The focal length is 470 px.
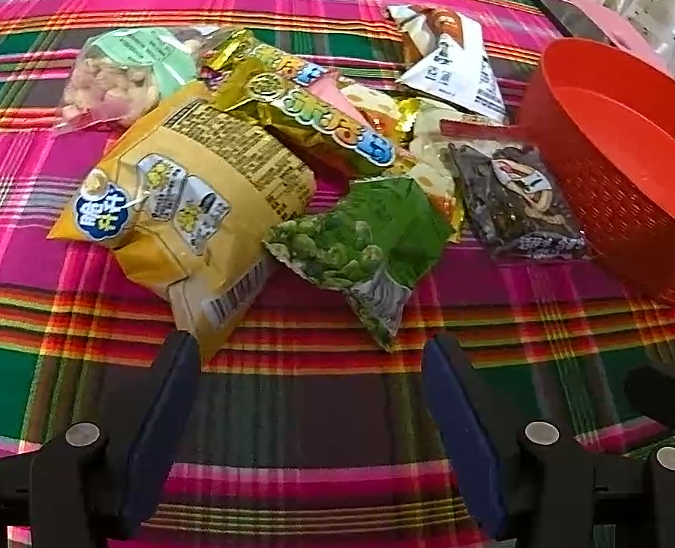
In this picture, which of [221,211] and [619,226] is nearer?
[221,211]

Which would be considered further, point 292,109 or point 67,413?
point 292,109

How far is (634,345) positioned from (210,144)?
22.4 centimetres

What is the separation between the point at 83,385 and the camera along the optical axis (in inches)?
6.21

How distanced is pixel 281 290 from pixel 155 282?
0.05 m

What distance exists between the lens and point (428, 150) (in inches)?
9.47

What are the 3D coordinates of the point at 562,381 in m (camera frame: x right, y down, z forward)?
(0.101, 0.050, 0.192)

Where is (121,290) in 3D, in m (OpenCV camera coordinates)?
(-0.090, 0.009, 0.183)

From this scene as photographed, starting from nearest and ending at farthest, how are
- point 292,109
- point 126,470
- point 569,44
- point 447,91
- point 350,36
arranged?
point 126,470 → point 292,109 → point 447,91 → point 569,44 → point 350,36

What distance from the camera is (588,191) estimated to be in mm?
219

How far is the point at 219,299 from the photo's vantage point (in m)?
0.16

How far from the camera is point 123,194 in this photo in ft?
0.53

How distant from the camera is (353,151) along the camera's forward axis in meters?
0.20

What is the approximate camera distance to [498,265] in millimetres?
224

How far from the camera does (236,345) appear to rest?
180 millimetres

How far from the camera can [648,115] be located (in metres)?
0.34

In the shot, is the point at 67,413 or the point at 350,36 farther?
the point at 350,36

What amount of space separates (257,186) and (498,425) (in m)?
0.12

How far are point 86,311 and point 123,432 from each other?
0.12 metres

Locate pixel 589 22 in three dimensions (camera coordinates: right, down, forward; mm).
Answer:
(327, -305, 471)

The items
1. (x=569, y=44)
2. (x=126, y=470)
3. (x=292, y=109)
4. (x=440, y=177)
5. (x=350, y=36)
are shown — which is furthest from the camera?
(x=350, y=36)

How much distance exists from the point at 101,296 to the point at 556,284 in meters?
0.21
